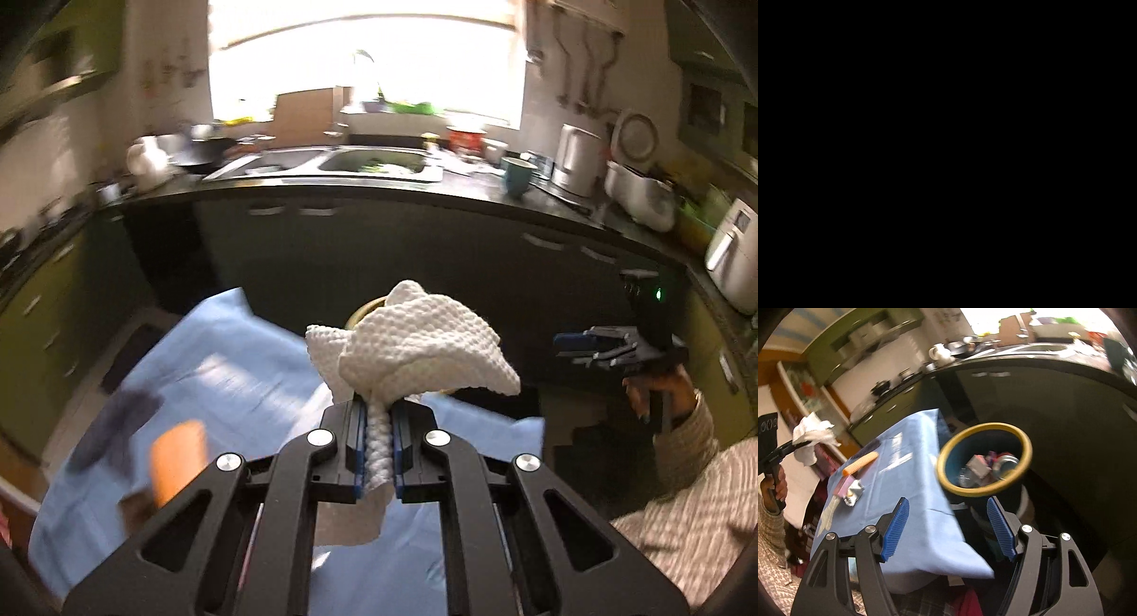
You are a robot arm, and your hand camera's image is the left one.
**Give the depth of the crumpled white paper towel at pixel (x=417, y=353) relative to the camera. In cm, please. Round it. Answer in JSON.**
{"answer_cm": 9}

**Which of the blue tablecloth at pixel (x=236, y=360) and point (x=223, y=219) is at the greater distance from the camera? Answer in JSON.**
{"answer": "point (x=223, y=219)"}

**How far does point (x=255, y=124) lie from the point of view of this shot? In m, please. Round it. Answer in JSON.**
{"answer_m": 1.10}

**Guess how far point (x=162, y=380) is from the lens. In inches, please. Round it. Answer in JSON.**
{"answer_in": 13}

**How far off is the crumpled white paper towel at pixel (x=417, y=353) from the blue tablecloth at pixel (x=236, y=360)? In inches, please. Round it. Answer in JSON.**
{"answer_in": 15}

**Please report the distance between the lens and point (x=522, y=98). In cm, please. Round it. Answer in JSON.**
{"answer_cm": 83}

